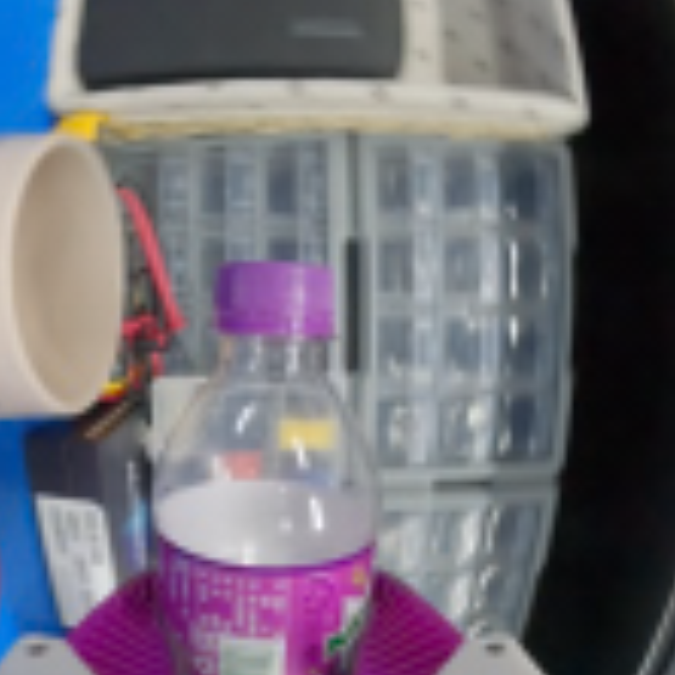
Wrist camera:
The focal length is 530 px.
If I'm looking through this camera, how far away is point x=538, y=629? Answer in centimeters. 54.0 cm
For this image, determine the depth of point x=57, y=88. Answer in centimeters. 27.7 cm
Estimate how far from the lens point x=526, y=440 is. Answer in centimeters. 41.5 cm
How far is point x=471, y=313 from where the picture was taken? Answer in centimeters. 40.3 cm
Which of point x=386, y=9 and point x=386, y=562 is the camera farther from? point x=386, y=562
